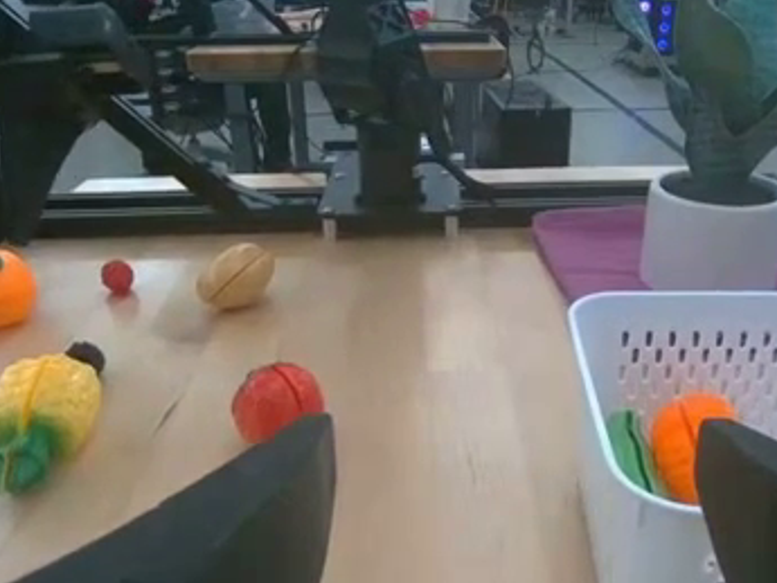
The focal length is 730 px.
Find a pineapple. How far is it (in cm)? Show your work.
Position in the image: (41, 413)
Edges: (38, 484), (46, 356)
Size in the image = √((46 − 38)² + (484 − 356)²) = 128 px
True size ≈ 6.5 cm
Depth = focal length × true size ÷ size in the image = 730 × 6.5 ÷ 128 = 37.1 cm
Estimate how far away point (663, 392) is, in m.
0.357
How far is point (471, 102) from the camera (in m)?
2.393
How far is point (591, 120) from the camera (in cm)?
388.2
